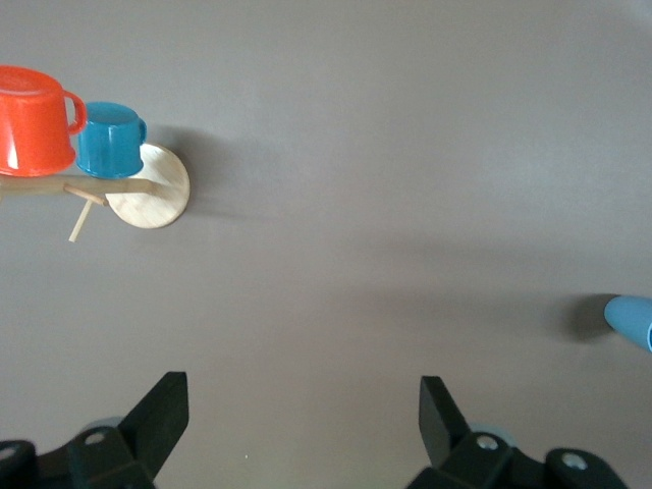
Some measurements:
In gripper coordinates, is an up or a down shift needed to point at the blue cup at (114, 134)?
For pointing at the blue cup at (114, 134), the required vertical shift in the tool frame is up.
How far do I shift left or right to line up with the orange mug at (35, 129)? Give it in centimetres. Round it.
Seen from the wrist camera, the orange mug at (35, 129) is offset from the fingertips by 24 centimetres to the left.
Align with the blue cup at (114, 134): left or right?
Relative to the gripper, the blue cup at (114, 134) is on the left.
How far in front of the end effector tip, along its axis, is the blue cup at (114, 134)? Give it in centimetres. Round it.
The forward offset of the blue cup at (114, 134) from the gripper's fingertips along the gripper's pointing direction is 30 centimetres.
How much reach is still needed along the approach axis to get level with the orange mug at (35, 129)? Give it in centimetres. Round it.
Counting only the direction the gripper points, the orange mug at (35, 129) is ahead of the jaw tips by 18 centimetres.
